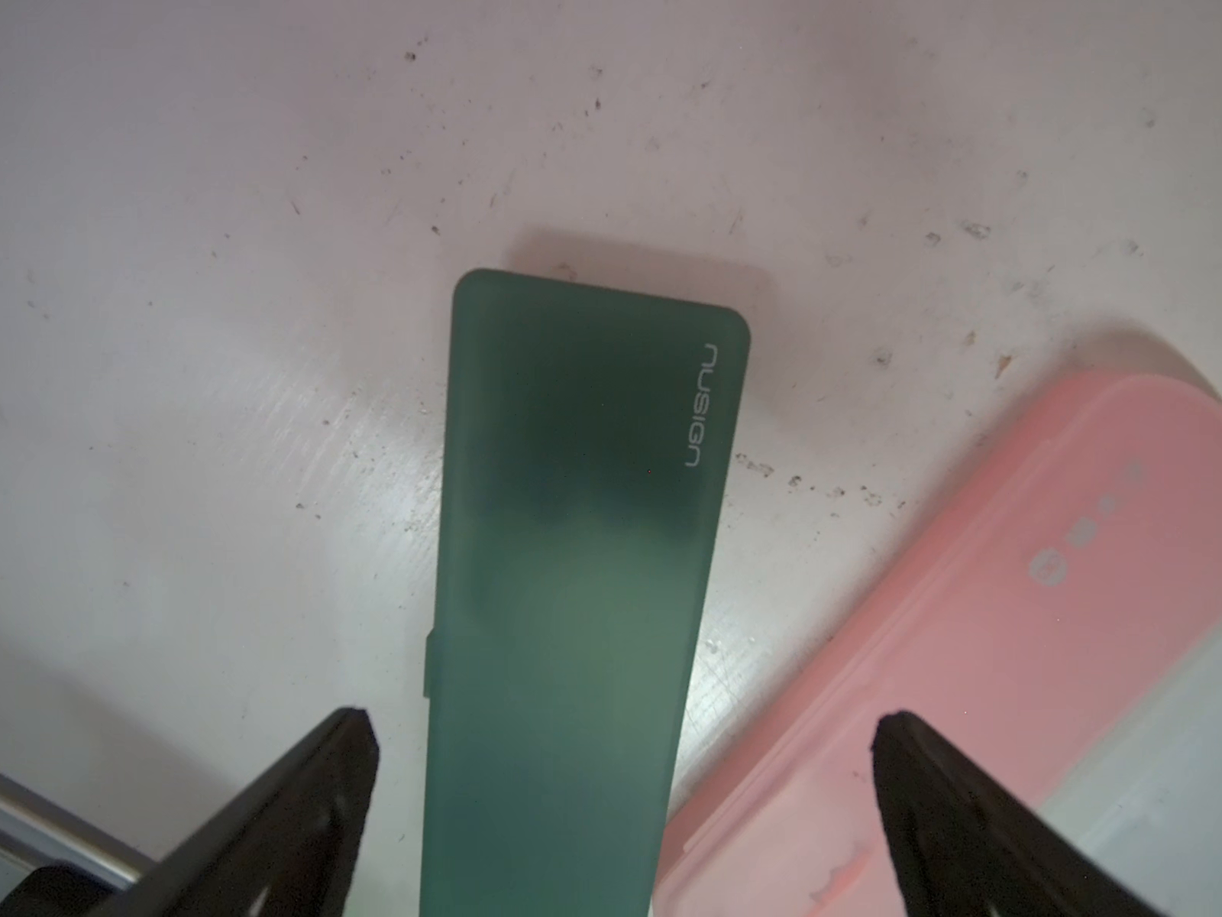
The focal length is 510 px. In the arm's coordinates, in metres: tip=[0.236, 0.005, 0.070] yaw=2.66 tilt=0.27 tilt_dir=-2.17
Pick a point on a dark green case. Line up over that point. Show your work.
Dark green case: pixel (593, 380)
Where the gripper would land: (625, 626)
Error right in the picture ≈ -0.008 m
Error up in the picture ≈ 0.060 m
Picture right, in the arm's axes = (cos(yaw), sin(yaw)) = (cos(2.66), sin(2.66)) = (-0.886, 0.463)
Picture up, in the arm's axes = (-sin(yaw), cos(yaw)) = (-0.463, -0.886)
Move = error right · picture right + error up · picture up = -0.008 · (-0.886, 0.463) + 0.060 · (-0.463, -0.886) = (-0.021, -0.057) m
New position = tip + move = (0.236, 0.005) + (-0.021, -0.057) = (0.215, -0.052) m
Distance to move = √((-0.021)² + (-0.057)²) = 0.061 m
Already lined up (within 0.02 m)? 0.061 ≥ 0.02, so no
